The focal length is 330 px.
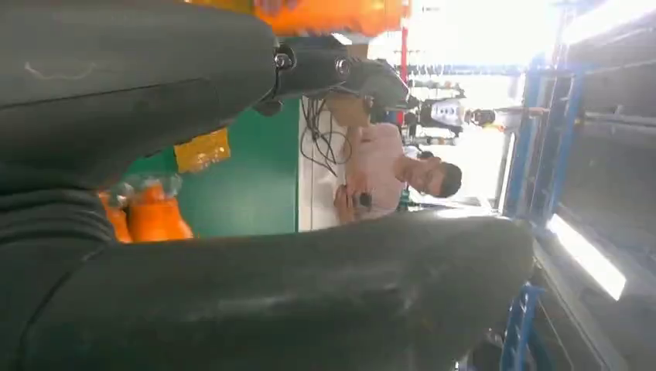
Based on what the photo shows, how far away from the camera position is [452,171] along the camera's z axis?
1481 mm

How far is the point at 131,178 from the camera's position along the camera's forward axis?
0.378 m

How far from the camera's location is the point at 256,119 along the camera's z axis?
0.682m

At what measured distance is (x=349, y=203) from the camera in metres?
1.432
